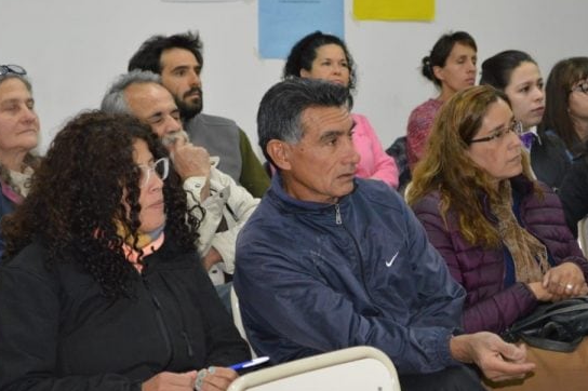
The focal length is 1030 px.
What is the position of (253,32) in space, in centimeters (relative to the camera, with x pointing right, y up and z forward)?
(-19, 75, 474)

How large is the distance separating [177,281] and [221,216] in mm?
860

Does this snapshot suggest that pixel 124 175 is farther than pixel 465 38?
No

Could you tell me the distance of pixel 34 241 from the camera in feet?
7.63

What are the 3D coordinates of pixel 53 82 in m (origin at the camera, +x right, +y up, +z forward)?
(-1.02, 0.48, 4.38)

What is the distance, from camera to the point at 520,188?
3.16 m

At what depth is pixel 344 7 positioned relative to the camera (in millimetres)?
4941

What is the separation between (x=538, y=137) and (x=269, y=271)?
221cm

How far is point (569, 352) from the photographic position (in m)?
2.78

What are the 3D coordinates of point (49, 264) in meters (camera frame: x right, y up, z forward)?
(-0.54, -0.15, 2.28)

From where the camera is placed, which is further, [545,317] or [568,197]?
[568,197]

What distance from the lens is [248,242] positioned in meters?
2.52

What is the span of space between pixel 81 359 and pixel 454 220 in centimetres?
118

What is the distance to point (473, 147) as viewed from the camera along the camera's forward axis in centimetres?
308

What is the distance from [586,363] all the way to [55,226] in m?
1.43

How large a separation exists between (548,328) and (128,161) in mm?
1236

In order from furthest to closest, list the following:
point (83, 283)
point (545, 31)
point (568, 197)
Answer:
point (545, 31) > point (568, 197) > point (83, 283)

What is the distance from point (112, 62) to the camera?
4468 mm

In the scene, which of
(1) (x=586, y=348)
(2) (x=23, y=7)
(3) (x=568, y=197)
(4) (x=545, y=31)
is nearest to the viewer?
(1) (x=586, y=348)

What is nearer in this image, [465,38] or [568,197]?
[568,197]

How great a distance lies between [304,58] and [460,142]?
144 cm

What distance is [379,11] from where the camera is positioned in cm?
505

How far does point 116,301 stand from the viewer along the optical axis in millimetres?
2338
